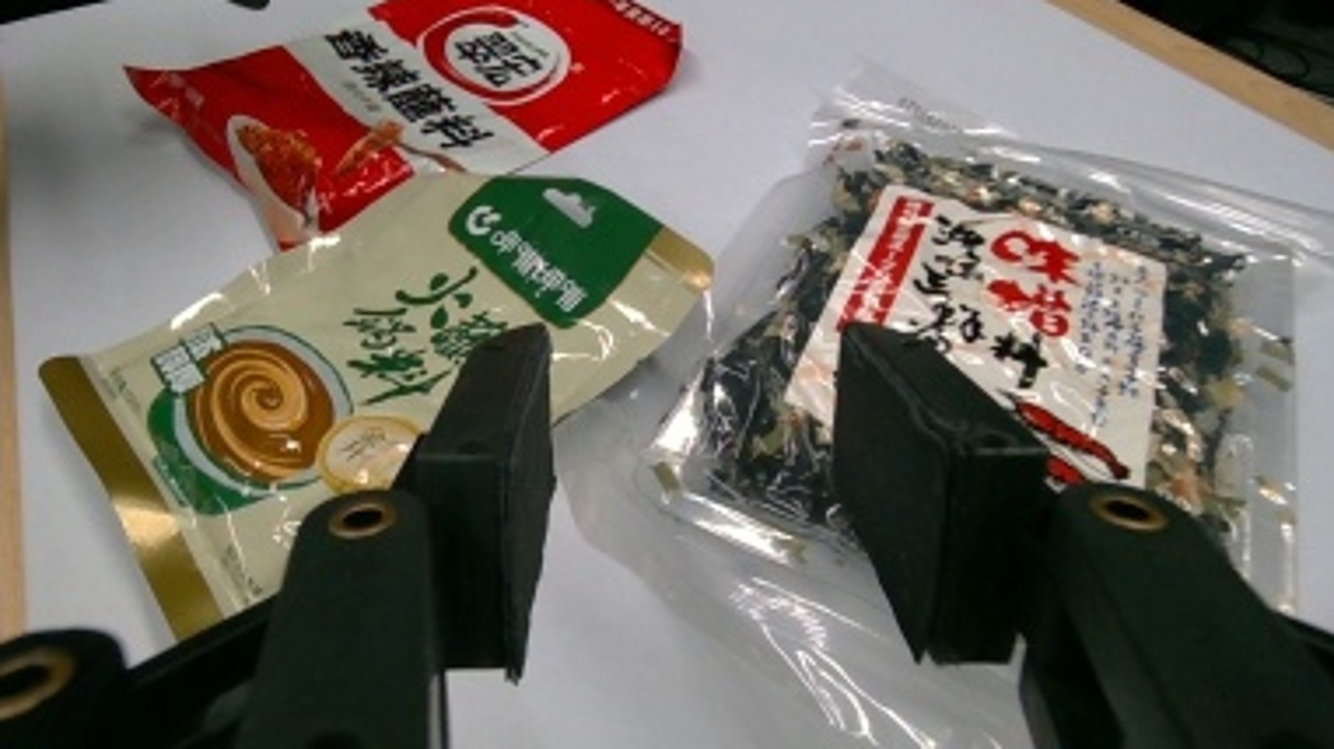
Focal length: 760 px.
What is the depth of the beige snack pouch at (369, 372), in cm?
22.3
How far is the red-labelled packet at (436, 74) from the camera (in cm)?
36.0
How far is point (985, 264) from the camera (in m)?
0.261
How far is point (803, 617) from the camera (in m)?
0.197
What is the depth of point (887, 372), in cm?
8.6
